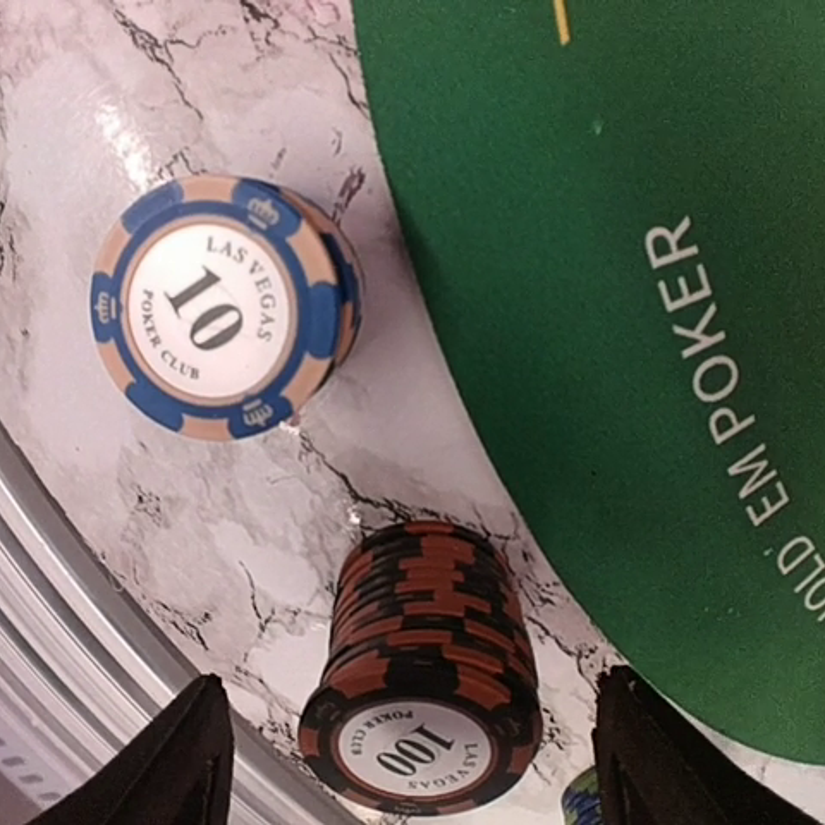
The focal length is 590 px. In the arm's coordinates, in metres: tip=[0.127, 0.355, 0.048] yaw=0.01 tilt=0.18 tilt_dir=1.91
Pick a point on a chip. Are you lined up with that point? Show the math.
Chip: at (213, 284)
Where the gripper would land: (415, 708)
Error right in the image ≈ -0.028 m
Error up in the image ≈ 0.070 m
Image right, in the arm's axes = (cos(yaw), sin(yaw)) = (cos(0.01), sin(0.01)) = (1.000, 0.010)
Image up, in the arm's axes = (-sin(yaw), cos(yaw)) = (-0.010, 1.000)
Move = error right × image right + error up × image up = -0.028 × (1.000, 0.010) + 0.070 × (-0.010, 1.000) = (-0.029, 0.070) m
Goal = tip + move = (0.127, 0.355) + (-0.029, 0.070) = (0.098, 0.425) m
Length of the move = √((-0.029)² + 0.070²) = 0.076 m
Lined up (within 0.02 m)? 0.076 ≥ 0.02, so no
